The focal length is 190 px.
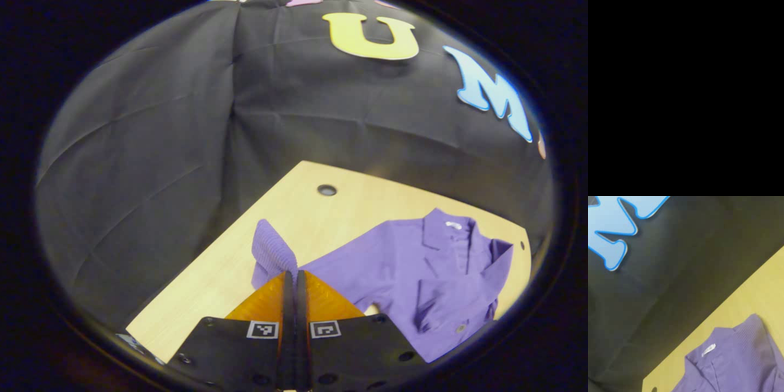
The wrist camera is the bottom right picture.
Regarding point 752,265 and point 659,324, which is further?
point 659,324

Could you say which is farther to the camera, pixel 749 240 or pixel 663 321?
pixel 663 321

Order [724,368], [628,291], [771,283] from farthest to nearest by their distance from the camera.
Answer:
[628,291] → [771,283] → [724,368]

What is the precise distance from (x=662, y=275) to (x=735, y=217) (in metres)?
0.29

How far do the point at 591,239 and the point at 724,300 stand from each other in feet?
1.64

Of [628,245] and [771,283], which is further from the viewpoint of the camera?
[628,245]

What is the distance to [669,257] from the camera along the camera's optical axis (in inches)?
21.07

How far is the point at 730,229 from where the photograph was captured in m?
0.49

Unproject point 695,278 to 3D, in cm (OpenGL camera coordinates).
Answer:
(2.8, 5.5, -56.7)

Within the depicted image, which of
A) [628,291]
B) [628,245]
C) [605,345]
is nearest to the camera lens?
[628,245]

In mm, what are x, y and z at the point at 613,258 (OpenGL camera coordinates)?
(-230, 132, -540)

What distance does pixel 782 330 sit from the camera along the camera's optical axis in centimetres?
31.4

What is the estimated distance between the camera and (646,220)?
479 millimetres

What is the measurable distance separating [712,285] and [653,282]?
0.19 meters

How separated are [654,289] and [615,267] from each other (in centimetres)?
15.2

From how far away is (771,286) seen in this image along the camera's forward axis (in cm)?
43.8

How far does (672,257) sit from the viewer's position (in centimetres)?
53.5

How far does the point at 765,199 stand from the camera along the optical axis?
0.44m

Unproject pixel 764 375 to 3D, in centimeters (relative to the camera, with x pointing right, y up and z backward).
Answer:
(11.6, -13.9, -23.5)

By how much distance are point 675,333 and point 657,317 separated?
4.10 inches

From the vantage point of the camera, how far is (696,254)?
0.53m

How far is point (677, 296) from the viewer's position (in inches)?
23.66

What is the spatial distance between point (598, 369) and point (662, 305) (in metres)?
0.58
